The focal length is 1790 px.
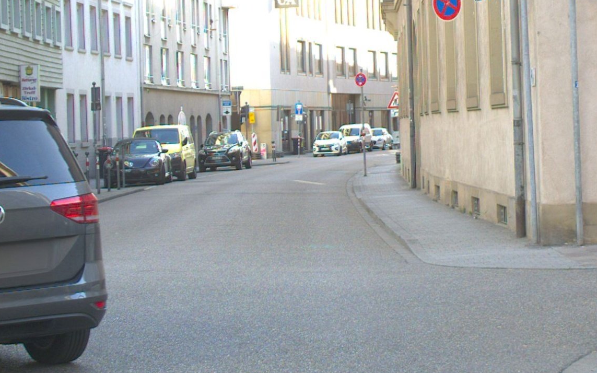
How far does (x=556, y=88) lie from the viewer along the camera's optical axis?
20.4 meters

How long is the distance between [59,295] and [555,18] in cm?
1151

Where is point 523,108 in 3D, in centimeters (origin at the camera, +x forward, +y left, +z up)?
(2315, -292, 100)

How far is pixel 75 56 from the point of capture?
5555cm

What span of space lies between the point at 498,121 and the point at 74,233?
16588 millimetres

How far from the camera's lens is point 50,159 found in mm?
9925

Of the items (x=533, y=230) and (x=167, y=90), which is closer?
(x=533, y=230)

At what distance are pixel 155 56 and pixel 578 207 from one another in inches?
2045

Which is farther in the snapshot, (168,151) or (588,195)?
(168,151)

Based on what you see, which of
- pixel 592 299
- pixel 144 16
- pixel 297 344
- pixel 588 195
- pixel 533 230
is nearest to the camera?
pixel 297 344

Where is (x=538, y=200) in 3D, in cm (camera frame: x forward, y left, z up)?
(2154, -288, -17)

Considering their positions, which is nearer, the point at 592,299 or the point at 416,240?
the point at 592,299

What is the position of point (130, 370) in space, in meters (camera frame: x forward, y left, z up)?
(10.89, 1.02, -1.11)

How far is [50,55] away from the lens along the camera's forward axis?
5075 centimetres

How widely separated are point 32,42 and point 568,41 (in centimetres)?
2927

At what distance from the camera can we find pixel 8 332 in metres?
9.60

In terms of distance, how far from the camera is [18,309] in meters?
9.70

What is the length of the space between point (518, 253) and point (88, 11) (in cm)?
4100

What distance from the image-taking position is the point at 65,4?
53.3m

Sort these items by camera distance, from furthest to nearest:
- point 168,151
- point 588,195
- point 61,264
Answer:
point 168,151 → point 588,195 → point 61,264

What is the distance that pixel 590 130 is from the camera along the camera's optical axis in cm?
2030

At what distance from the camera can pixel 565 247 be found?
20.2m

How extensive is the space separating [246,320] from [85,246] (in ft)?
10.7
